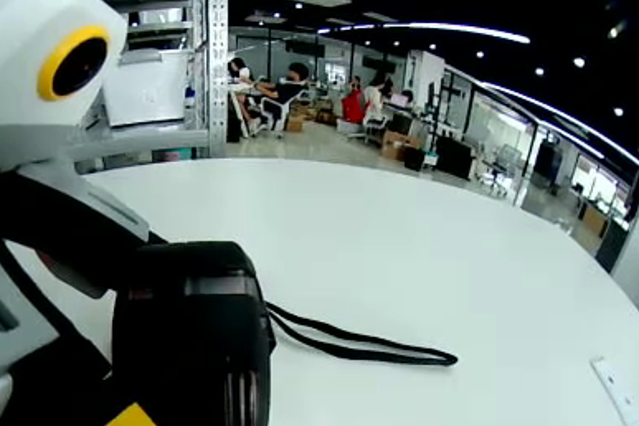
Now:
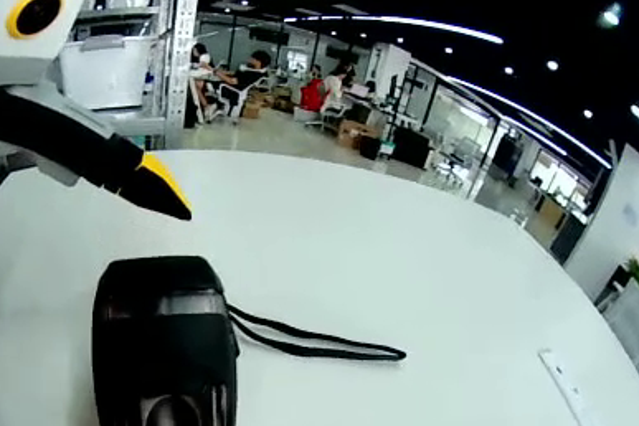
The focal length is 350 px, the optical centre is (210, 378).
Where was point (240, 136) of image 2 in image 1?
[285, 149]
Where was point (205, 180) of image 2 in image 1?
[250, 188]
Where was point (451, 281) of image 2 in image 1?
[498, 286]
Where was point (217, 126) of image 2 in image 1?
[262, 140]
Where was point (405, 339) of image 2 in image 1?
[453, 343]
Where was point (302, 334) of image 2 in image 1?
[348, 335]
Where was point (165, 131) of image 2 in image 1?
[209, 143]
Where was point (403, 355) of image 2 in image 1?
[454, 360]
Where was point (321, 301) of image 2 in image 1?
[366, 303]
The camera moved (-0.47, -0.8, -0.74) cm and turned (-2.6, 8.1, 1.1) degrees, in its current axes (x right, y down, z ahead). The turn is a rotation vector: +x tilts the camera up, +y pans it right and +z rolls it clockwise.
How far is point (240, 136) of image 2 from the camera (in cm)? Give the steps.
Same point in image 1: (285, 149)
Lens distortion: too large to triangulate
Depth by eye ≈ 289.6 cm
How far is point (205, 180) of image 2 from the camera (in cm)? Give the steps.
Same point in image 1: (250, 188)
Lens distortion: too large to triangulate
Depth by eye ≈ 35.9 cm
